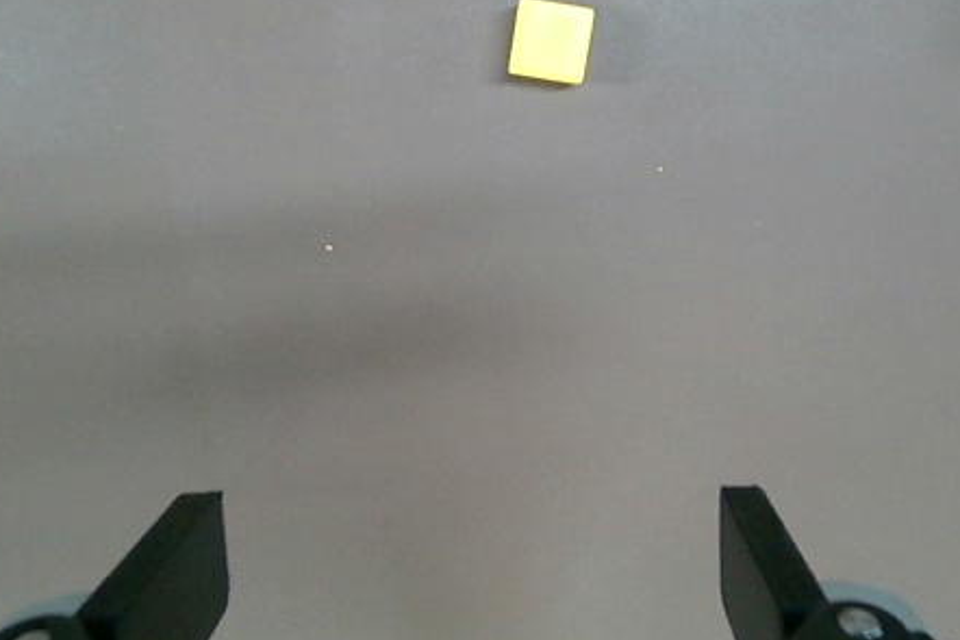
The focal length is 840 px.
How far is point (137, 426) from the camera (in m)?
0.633
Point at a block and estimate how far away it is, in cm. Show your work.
Pixel: (552, 40)
Edges: (543, 83), (557, 1)
Span in pixels = sqrt((557 - 543)**2 + (83 - 1)**2) = 83 px
True span ~ 5.2 cm
Distance = focal length * true span / span in pixels = 840 * 5.2 / 83 = 52.6 cm
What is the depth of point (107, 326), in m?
0.621
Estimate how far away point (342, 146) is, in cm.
60.0
